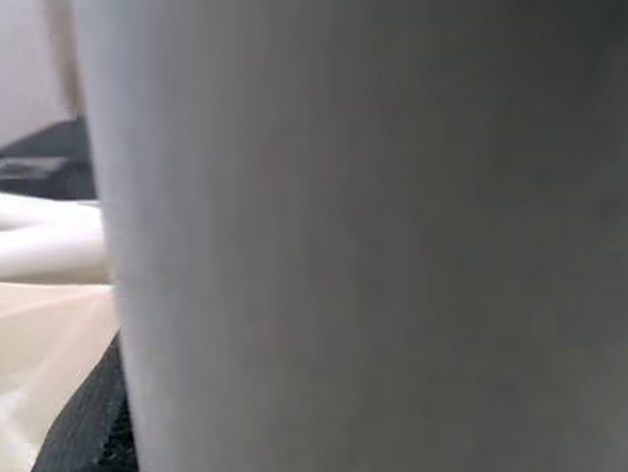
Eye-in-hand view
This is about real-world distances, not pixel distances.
the point at column 549, row 311 → the point at column 406, row 289 length ... 1.3 cm.
the point at column 427, row 323 to the point at column 377, row 211 dist ... 1.1 cm.
the point at column 427, row 323 depth (from camera) ... 5.4 cm.
true distance the point at column 175, row 33 to the point at column 362, row 140 ... 1.9 cm.
distance camera to the point at column 362, row 140 ... 5.0 cm.
